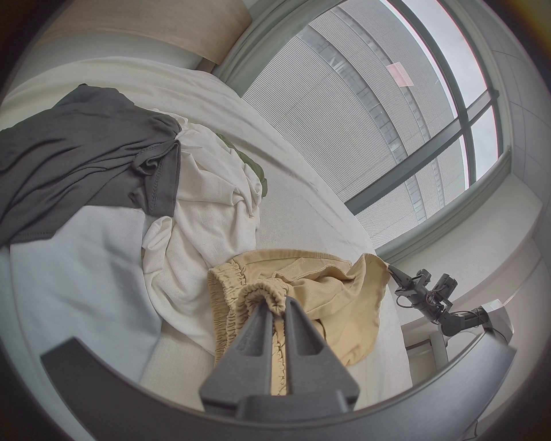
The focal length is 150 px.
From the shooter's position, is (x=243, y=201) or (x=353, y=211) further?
(x=353, y=211)

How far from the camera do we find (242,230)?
6.39 inches

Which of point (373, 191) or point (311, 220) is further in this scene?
point (373, 191)

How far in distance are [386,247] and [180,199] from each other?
192.5 centimetres

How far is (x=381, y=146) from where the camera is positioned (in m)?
0.963

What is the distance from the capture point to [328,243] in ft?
1.393

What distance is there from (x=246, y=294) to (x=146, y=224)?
0.103 metres

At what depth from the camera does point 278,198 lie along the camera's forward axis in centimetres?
35.5

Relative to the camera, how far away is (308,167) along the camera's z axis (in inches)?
33.31

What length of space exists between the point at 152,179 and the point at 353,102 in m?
1.220

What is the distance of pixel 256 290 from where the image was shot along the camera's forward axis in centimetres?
8.1

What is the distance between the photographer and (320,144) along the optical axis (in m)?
1.021

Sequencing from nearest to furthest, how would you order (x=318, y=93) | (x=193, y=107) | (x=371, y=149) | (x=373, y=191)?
(x=193, y=107), (x=318, y=93), (x=371, y=149), (x=373, y=191)

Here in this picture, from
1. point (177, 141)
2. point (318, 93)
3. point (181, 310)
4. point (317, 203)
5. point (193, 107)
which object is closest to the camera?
point (181, 310)

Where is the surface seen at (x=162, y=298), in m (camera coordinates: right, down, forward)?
(-0.090, 0.062, 0.092)

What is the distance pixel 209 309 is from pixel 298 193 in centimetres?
40.3

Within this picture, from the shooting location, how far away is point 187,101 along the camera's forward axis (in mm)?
289

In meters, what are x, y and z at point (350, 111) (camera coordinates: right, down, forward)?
(0.531, -0.779, 0.835)

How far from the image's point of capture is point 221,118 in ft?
1.211

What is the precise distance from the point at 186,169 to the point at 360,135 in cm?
125.6

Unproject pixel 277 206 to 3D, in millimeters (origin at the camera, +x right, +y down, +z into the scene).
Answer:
(5, -33, 331)

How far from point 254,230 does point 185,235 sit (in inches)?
3.61

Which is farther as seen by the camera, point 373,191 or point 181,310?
point 373,191
